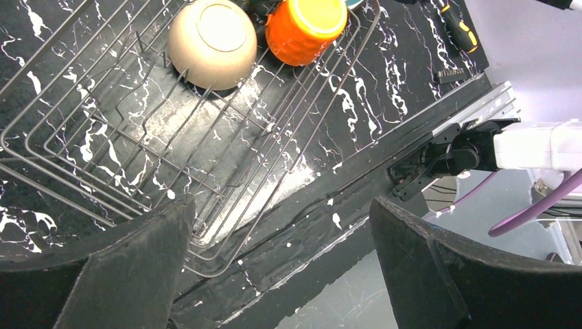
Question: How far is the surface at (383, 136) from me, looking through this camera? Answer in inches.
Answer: About 20.8 inches.

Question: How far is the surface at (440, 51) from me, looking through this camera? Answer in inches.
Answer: About 23.0 inches.

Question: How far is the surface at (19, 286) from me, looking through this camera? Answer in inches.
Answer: About 2.0 inches.

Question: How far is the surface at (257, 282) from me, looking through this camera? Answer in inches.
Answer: About 17.0 inches.

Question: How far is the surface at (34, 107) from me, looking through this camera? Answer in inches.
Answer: About 13.5 inches.

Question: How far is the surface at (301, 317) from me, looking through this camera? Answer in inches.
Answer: About 17.9 inches.

